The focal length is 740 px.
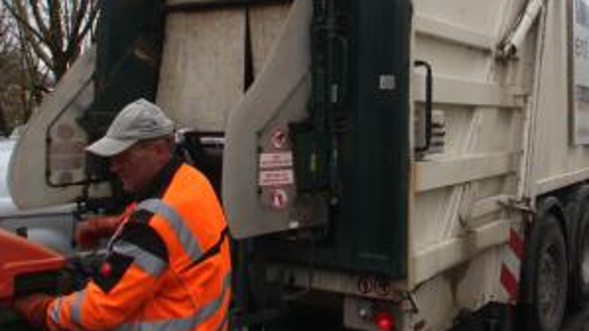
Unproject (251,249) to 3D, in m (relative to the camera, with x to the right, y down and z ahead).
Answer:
(-0.19, 0.38, 3.46)

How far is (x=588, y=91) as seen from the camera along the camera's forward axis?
19.3 ft

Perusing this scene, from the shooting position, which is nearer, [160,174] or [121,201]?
[160,174]

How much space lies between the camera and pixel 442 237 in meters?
3.80

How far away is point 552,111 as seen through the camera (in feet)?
16.5

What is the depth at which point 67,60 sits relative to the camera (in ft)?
67.9

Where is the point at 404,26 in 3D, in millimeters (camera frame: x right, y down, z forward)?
(511, -644, 3347)

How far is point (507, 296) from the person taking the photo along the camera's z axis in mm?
4437

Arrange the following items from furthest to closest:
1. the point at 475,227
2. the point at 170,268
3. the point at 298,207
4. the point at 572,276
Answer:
the point at 572,276 > the point at 475,227 > the point at 298,207 > the point at 170,268

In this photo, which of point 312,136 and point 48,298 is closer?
point 48,298

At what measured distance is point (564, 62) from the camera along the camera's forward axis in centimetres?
525

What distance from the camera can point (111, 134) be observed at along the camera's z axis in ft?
8.58

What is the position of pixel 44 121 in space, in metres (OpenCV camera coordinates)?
(-1.38, -0.25, 4.30)

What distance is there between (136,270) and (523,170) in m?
2.87

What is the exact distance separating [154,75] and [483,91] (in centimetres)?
198

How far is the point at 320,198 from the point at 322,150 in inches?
9.1

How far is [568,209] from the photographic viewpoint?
17.6 ft

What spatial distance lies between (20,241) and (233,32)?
2.02 meters

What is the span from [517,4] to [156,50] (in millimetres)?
2298

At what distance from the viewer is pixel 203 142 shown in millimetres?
4190

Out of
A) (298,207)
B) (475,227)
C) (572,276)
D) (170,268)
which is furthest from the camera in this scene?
(572,276)

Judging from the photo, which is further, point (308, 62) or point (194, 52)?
point (194, 52)

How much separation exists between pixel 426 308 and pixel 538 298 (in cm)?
144
